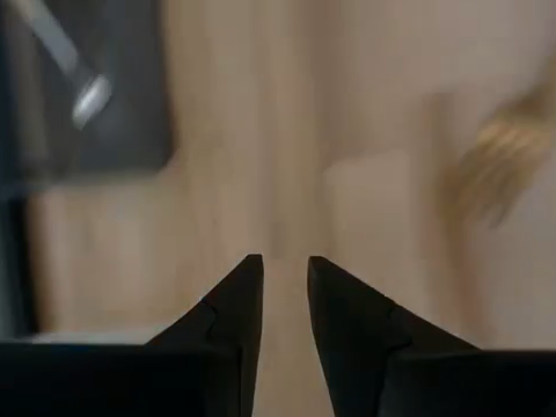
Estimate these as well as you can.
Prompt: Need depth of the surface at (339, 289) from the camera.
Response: 8.2 centimetres

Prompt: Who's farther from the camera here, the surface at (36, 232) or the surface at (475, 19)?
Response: the surface at (36, 232)

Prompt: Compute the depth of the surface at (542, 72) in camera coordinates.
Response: 16.8 centimetres

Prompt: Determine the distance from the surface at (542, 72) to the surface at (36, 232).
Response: 34.4 centimetres

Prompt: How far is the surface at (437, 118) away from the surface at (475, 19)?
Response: 4.7 centimetres

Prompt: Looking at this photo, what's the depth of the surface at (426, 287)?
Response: 18.9 centimetres

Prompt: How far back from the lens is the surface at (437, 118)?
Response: 18.4 centimetres

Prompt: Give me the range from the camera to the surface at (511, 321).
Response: 17.7 centimetres

